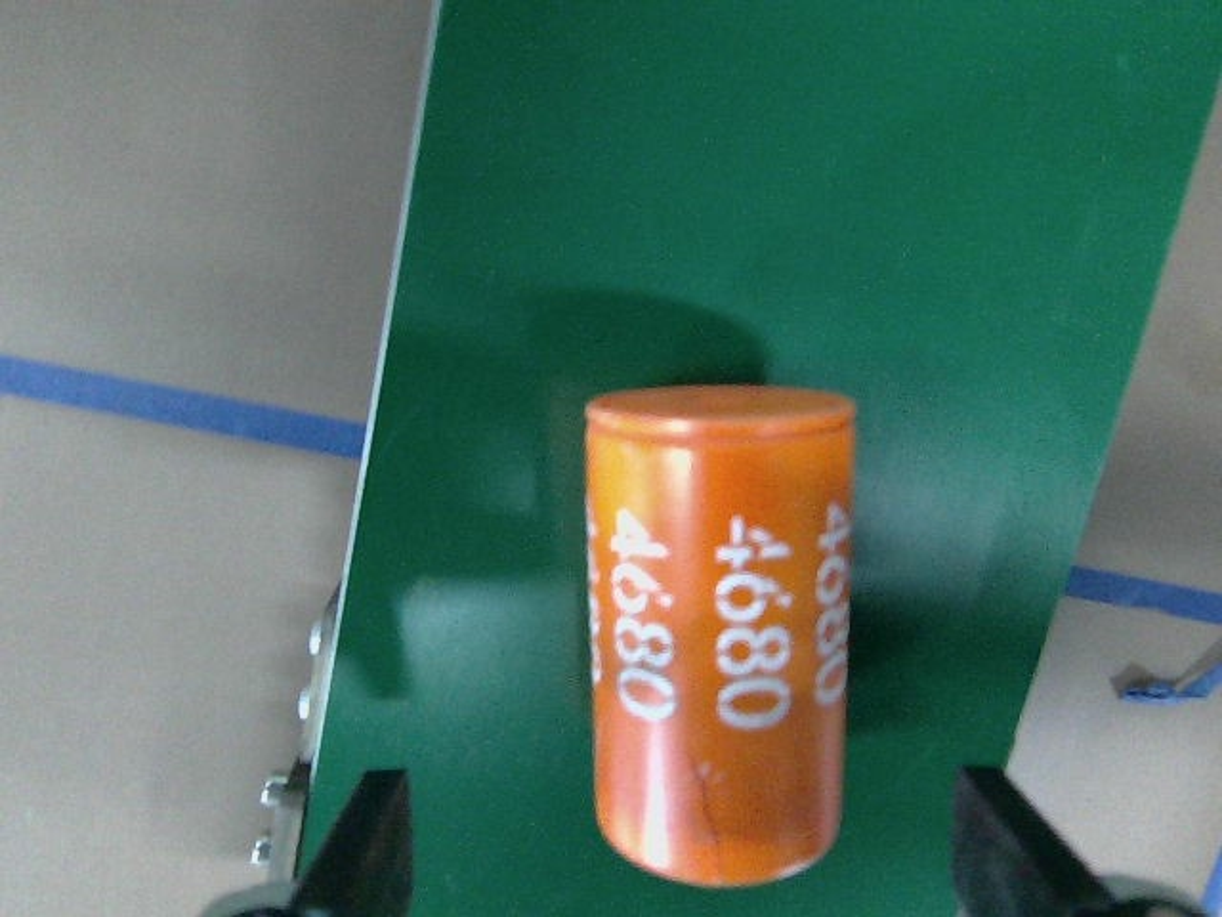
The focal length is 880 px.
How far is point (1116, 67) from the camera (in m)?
0.168
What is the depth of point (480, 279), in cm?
16.0
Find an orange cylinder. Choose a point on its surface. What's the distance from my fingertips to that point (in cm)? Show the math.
Where the fingertips would meet: at (684, 779), depth ≈ 16.0 cm
Orange cylinder: at (718, 486), depth ≈ 13.8 cm
Ahead = object depth − fingertip depth = 13.8 − 16.0 = -2.2 cm
Right of the fingertips ≈ 0.4 cm
Down from the fingertips ≈ -5.4 cm
Total distance = √(ahead² + right² + down²) = √((-2.2)² + 0.4² + (-5.4)²) = 5.8 cm
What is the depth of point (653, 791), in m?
0.152
